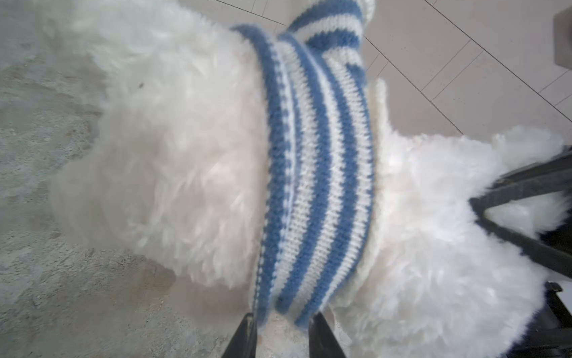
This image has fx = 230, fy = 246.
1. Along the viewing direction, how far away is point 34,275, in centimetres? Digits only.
18.1
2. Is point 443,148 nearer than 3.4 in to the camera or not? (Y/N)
N
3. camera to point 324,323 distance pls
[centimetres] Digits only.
7.8
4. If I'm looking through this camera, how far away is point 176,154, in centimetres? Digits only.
7.1
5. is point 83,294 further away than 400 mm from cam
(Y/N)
N
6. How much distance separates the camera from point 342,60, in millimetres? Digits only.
100
